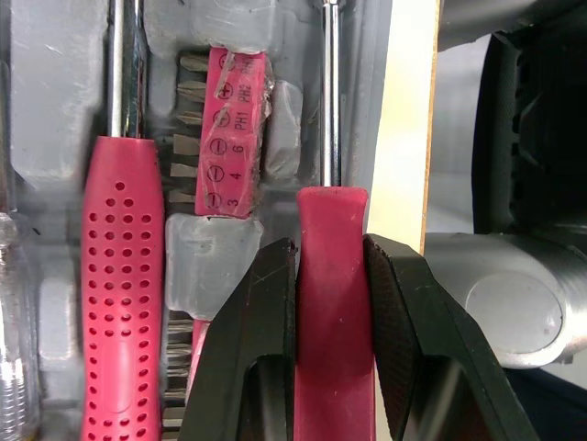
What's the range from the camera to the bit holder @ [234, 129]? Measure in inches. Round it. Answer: approx. 4 in
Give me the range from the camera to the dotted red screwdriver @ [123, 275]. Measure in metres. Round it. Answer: approx. 0.10 m
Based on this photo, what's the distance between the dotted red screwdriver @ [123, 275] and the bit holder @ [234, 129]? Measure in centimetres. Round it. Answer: approx. 5 cm
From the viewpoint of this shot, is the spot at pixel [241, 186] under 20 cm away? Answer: yep
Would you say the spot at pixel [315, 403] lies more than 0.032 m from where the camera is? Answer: yep
